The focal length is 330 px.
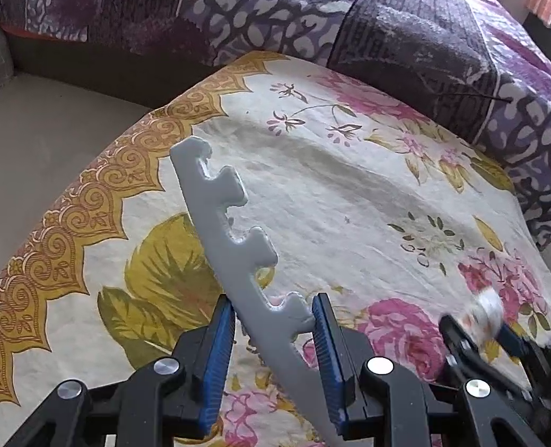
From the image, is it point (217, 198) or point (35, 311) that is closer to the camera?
point (217, 198)

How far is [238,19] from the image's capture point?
46.7 centimetres

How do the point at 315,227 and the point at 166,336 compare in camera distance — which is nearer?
the point at 166,336

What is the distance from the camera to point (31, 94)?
2.531 feet

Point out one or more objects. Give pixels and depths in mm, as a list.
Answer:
- wad (484, 306): 224 mm
- floral bedspread (360, 203): 321 mm
- grey foam edge strip (238, 246): 124 mm

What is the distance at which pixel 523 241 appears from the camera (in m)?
0.334

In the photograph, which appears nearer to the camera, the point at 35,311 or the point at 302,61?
the point at 35,311

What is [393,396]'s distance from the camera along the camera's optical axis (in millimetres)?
64

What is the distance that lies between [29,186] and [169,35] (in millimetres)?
464

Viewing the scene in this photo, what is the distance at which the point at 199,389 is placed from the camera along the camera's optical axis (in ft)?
0.234

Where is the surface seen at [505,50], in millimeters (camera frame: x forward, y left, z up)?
(474, -469, 354)

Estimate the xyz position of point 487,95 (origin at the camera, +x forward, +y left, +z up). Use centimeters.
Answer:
(39.9, -32.6, 19.8)

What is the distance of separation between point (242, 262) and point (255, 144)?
24.5cm

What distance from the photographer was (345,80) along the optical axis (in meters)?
0.448

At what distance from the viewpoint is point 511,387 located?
14.7 cm

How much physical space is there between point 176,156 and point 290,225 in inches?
6.79

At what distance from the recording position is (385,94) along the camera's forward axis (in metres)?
0.444

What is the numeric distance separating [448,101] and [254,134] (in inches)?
12.23
